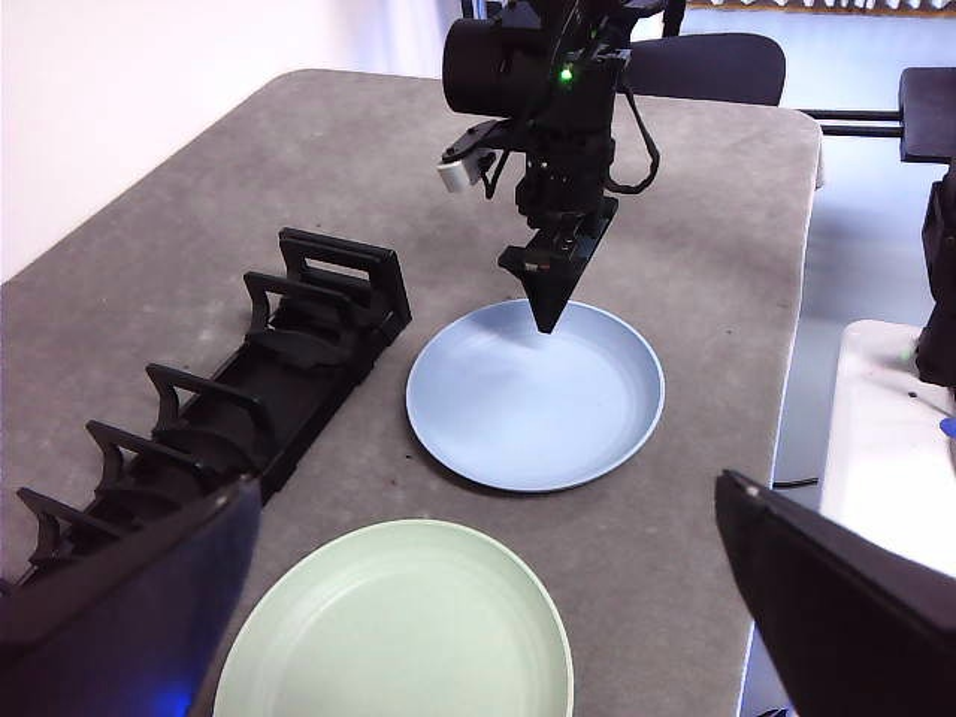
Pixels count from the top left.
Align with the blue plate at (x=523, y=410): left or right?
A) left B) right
B) right
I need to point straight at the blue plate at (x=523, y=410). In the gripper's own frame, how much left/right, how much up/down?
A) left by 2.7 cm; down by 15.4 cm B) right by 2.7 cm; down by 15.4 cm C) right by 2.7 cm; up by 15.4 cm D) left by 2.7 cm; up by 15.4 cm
B) right by 2.7 cm; down by 15.4 cm
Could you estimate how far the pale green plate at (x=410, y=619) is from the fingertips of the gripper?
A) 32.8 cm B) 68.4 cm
A) 32.8 cm
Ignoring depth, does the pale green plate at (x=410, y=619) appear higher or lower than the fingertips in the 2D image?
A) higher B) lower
B) lower
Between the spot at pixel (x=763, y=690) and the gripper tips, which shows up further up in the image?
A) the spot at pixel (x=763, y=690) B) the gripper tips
B) the gripper tips
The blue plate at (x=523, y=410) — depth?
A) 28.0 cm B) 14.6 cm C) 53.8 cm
C) 53.8 cm
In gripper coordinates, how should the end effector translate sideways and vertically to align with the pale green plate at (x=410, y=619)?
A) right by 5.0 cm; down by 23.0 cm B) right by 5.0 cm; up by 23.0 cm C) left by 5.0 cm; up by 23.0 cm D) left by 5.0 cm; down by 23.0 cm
D) left by 5.0 cm; down by 23.0 cm
